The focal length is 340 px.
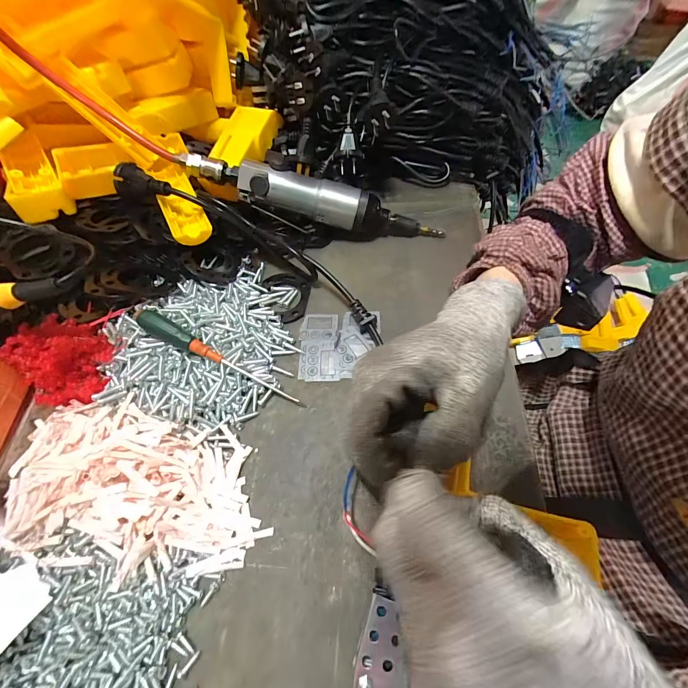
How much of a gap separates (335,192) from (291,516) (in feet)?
0.953

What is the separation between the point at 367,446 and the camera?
0.539 feet

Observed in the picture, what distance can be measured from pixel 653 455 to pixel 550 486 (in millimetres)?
139

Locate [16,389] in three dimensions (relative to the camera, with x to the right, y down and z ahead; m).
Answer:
(-0.230, 0.032, 0.237)

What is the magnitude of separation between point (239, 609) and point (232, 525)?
0.045 metres

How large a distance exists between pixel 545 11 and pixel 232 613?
257.8cm

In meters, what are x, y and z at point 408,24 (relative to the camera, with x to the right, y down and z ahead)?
(0.064, -0.318, 0.336)

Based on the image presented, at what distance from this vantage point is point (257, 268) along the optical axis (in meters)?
0.347

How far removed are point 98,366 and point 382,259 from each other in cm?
27.0

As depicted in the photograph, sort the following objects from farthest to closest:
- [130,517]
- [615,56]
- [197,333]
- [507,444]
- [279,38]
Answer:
[615,56] → [279,38] → [197,333] → [507,444] → [130,517]

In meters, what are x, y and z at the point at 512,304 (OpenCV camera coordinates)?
(0.110, -0.026, 0.222)

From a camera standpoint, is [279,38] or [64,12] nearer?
[64,12]

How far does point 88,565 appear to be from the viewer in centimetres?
20.2

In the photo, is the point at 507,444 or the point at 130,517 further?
the point at 507,444

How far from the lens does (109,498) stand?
21.2 centimetres

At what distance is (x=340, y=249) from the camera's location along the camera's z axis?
14.23 inches

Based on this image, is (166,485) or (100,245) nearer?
(166,485)

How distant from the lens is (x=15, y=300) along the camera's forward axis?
0.218m

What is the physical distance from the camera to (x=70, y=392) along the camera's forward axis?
251mm

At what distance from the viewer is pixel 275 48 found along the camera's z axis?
1.258ft

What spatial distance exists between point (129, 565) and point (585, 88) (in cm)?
232.0

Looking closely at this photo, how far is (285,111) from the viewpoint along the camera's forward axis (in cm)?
37.9

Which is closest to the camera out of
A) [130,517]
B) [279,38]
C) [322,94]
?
[130,517]
